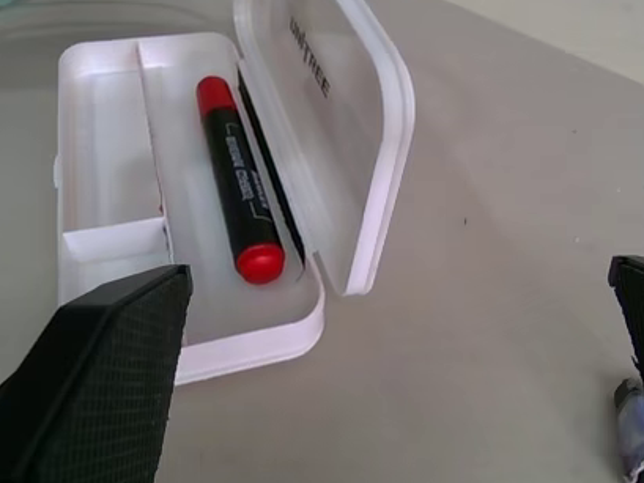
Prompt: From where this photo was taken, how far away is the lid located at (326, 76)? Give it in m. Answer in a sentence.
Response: From the lens, the lid located at (326, 76) is about 0.202 metres away.

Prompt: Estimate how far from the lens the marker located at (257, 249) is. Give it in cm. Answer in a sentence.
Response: From where the picture was taken, the marker located at (257, 249) is about 22.0 centimetres away.

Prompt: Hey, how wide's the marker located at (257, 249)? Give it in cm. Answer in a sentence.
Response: The real width of the marker located at (257, 249) is roughly 1.7 centimetres.

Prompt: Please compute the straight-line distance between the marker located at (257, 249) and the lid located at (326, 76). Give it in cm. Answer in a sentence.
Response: A string stretched from the marker located at (257, 249) to the lid located at (326, 76) would measure 6.5 centimetres.

